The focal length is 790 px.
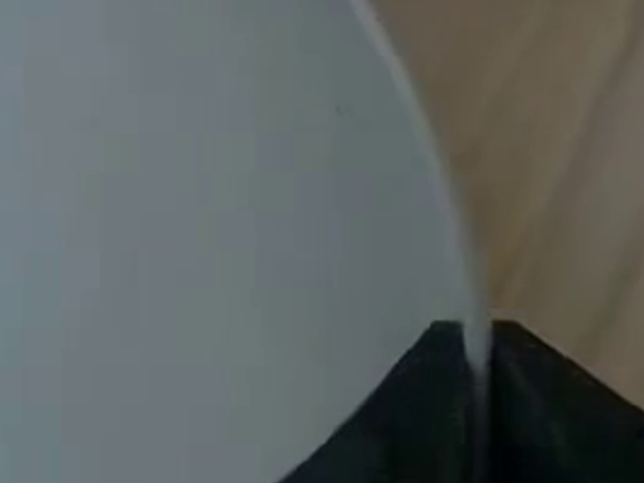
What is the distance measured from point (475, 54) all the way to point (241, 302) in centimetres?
10.0

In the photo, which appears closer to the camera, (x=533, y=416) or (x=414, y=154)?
(x=533, y=416)

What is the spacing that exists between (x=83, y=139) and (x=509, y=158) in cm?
10.3

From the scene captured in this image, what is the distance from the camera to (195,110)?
126 millimetres

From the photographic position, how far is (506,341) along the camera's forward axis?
9.6 centimetres

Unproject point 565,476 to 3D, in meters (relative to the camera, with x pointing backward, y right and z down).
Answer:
(-0.068, 0.022, 0.021)

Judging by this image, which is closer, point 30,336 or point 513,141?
point 30,336

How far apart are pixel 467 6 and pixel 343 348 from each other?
109 millimetres

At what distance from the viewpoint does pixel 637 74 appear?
18.4cm

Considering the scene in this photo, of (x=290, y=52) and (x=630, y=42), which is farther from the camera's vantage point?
(x=630, y=42)

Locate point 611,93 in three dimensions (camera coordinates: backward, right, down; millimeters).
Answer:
(-185, 71, -36)

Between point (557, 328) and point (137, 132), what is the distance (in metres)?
0.110

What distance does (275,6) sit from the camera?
119mm

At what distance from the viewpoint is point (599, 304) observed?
18.4 cm

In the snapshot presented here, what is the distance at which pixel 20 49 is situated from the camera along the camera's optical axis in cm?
13.3

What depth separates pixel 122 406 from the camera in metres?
0.137

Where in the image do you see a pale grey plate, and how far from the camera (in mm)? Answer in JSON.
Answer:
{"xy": [49, 200], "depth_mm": 137}

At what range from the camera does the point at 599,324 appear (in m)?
0.184
